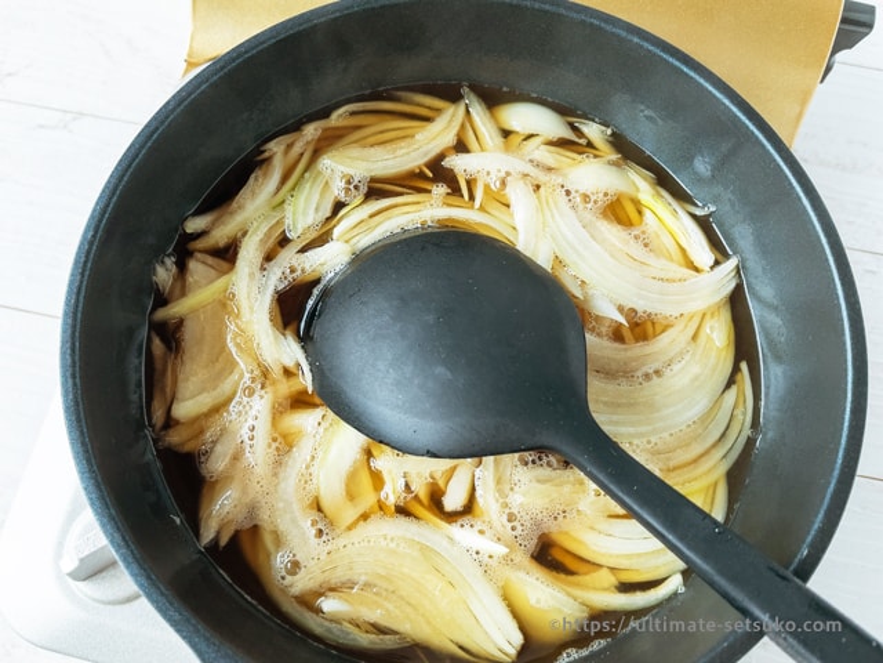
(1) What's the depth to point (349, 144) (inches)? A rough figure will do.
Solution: Its depth is about 18 in.
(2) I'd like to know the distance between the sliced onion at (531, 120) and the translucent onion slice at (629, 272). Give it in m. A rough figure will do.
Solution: They're about 0.07 m apart.
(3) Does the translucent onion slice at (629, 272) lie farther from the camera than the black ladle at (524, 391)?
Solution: yep
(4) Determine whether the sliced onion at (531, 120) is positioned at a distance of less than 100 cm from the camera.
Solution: yep
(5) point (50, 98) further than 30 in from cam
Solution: nope
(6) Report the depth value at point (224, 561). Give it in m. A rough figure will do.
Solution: That's 0.42 m.
